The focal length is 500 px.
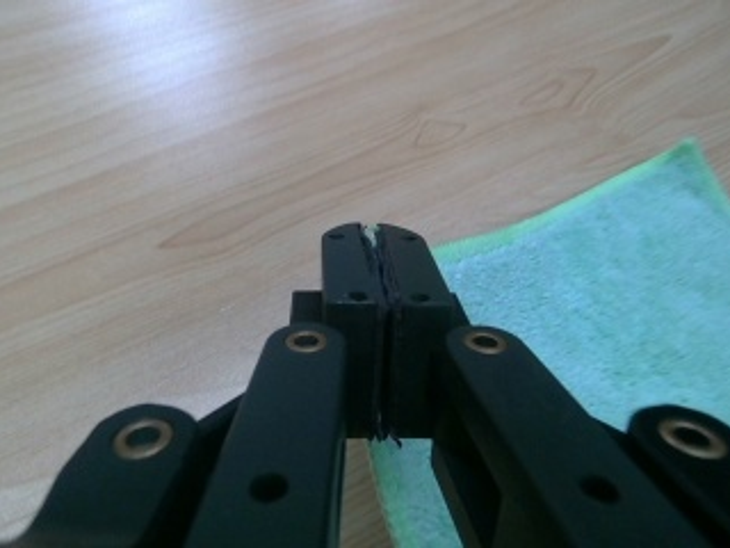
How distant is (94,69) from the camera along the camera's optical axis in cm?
23.4

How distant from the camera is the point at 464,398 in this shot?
0.072 metres

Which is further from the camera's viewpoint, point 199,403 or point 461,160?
point 461,160

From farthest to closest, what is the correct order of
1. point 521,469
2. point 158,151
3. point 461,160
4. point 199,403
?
point 461,160 > point 158,151 > point 199,403 > point 521,469

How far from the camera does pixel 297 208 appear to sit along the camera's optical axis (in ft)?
0.687

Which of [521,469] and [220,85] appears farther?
[220,85]

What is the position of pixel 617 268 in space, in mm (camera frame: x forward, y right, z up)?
(219, 108, 2)

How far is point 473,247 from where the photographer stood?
0.213 m

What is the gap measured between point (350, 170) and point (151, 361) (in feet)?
0.385

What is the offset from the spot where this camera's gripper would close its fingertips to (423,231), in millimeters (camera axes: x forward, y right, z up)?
(101, 21, 20)

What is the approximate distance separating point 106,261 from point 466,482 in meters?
0.162

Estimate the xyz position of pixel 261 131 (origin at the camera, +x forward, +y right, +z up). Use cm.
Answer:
(22.9, -4.9, 6.7)

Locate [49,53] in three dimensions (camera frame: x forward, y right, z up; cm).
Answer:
(23.5, -15.7, 11.0)

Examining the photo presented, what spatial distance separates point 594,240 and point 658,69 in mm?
146

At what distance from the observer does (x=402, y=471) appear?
16.5cm

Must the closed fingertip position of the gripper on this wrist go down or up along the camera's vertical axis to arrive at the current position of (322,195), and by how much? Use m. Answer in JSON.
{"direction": "up", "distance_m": 0.036}

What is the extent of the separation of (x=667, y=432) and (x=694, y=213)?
0.721 ft

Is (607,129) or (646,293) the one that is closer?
(646,293)

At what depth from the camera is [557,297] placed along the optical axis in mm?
207

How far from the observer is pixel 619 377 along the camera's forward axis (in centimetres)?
19.3

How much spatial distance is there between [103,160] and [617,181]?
238mm

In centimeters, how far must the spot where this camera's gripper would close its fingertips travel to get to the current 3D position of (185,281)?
10.2

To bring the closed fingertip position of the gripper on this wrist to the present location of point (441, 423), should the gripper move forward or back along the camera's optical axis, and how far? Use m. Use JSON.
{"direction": "back", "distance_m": 0.027}

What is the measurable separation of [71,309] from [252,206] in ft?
0.260

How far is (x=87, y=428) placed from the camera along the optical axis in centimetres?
15.4

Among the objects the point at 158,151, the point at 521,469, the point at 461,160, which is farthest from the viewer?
the point at 461,160

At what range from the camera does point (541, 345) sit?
0.194 metres
